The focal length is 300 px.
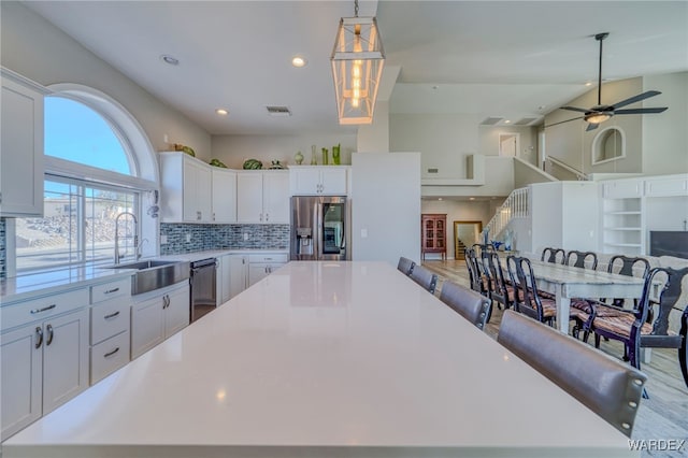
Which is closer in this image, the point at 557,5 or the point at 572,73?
the point at 557,5

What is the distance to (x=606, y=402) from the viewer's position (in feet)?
2.13

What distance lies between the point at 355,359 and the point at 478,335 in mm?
450

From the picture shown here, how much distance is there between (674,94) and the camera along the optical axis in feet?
20.8

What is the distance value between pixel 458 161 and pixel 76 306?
30.4 ft

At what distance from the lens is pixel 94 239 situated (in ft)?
9.81

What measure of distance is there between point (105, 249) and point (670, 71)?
10.0m

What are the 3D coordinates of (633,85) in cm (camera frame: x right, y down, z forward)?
(637, -315, 665)

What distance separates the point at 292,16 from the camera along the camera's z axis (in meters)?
2.24

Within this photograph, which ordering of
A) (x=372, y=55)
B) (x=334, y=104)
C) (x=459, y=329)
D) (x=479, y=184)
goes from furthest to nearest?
(x=479, y=184)
(x=334, y=104)
(x=372, y=55)
(x=459, y=329)

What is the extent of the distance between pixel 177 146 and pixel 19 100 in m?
2.08

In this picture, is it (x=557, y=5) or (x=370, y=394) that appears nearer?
(x=370, y=394)

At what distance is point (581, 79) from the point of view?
17.4ft

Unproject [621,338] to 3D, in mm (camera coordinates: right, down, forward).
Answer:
(2068, 812, 2252)

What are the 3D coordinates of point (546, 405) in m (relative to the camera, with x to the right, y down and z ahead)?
(0.39, 0.34, 0.58)

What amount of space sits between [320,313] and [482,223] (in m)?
11.3

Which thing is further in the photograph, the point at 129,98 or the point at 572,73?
the point at 572,73

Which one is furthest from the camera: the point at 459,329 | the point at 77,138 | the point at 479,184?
the point at 479,184

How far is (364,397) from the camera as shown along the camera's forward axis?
61 centimetres

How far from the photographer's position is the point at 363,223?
4.57m

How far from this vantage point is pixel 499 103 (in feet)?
27.7

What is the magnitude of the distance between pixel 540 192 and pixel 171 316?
783cm

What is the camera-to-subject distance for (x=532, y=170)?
891cm
